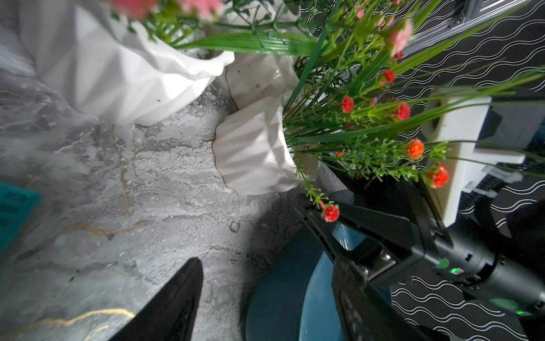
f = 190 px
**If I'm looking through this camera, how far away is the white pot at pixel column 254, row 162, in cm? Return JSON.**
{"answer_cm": 16.9}

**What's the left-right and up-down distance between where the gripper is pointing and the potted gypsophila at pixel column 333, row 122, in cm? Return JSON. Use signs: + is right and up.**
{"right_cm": 4.7, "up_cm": 5.0}

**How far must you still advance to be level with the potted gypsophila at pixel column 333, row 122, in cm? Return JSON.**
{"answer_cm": 7.2}

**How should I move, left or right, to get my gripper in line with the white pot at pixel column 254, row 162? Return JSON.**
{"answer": "left"}

